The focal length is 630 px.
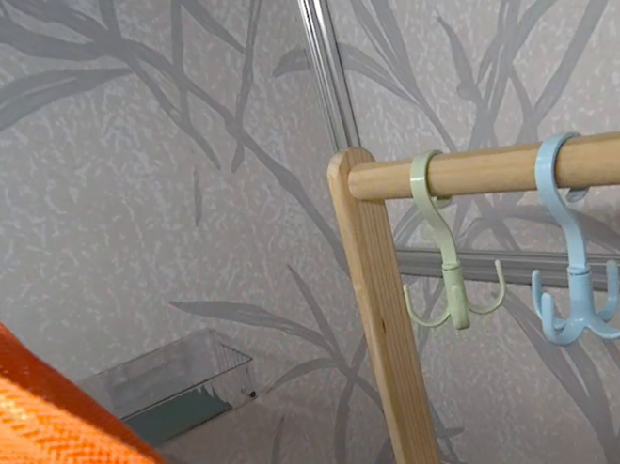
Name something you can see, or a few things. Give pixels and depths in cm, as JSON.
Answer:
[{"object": "blue hook", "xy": [577, 293], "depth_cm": 41.0}]

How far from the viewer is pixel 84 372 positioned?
2.715 feet

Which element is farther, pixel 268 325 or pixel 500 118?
pixel 268 325

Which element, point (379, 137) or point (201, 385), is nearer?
point (201, 385)

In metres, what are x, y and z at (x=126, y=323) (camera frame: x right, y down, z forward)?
(-0.233, 0.117, 0.858)

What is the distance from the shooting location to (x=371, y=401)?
3.517ft

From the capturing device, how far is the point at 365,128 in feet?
3.300

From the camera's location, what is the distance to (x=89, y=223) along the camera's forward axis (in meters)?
0.838

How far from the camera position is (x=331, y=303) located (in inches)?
40.49

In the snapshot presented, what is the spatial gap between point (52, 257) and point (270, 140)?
33.2 cm

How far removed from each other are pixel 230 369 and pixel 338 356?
10.25 inches

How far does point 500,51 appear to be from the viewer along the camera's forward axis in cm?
77.2

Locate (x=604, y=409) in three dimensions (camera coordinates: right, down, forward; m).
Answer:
(0.393, 0.220, 0.779)

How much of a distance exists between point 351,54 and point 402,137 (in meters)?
0.136

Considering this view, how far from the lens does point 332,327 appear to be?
3.372 feet

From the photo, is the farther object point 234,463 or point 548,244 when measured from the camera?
point 234,463

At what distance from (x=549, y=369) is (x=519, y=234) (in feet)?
0.608

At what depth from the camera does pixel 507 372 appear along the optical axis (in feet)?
2.972
